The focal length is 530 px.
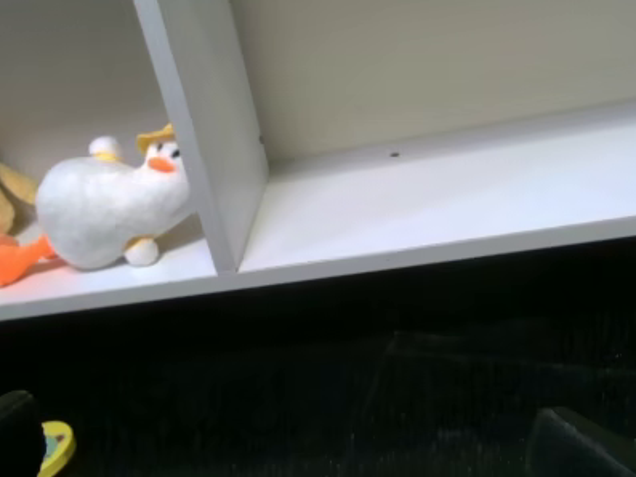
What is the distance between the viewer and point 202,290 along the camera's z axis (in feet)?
1.065

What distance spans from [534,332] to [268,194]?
21.8 cm

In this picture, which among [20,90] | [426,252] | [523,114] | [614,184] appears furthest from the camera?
[523,114]

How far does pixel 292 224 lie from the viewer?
361 mm

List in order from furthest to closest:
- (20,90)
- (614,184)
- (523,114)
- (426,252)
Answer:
(523,114), (20,90), (614,184), (426,252)

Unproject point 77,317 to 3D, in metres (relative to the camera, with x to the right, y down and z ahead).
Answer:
(-0.220, 0.073, 0.468)

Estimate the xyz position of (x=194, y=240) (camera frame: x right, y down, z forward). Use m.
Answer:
(-0.086, 0.002, 0.360)

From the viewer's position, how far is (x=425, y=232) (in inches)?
12.52

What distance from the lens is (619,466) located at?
77 millimetres

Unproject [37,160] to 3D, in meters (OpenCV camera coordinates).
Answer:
(-0.250, -0.069, 0.455)

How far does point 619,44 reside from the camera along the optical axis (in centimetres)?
44.2

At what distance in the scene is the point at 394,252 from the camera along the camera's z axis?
1.008 ft

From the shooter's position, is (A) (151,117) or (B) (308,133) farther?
(B) (308,133)

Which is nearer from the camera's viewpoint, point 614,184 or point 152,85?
point 614,184

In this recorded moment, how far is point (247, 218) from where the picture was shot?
1.189ft

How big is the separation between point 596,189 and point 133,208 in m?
0.288

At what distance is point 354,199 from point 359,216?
29 millimetres

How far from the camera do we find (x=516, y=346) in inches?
13.49

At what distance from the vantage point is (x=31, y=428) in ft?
0.293

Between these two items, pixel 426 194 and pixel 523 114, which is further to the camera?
pixel 523 114

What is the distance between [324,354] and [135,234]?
0.153 metres

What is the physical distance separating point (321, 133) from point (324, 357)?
20.9 cm

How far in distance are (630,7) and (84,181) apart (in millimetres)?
436
